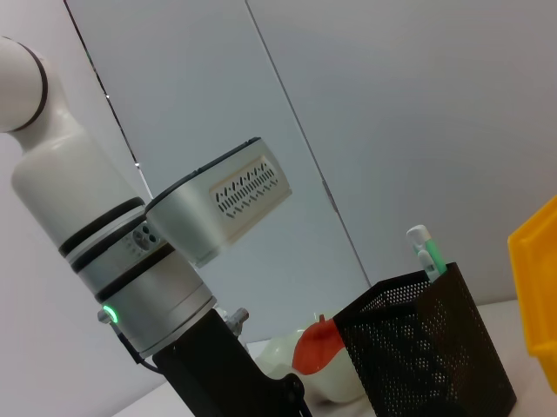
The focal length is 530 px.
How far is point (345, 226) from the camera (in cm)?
73.7
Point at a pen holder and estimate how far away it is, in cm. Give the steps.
Position in the image: (419, 348)
Edge pixels: (362, 384), (487, 330)
Apparent size = sqrt((487 - 362)**2 + (384 - 330)**2) = 136 px
Real size ~ 9.8 cm
Distance from the camera = focal length * real size / apparent size = 530 * 9.8 / 136 = 38.2 cm
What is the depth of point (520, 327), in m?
0.522
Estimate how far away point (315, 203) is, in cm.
76.0
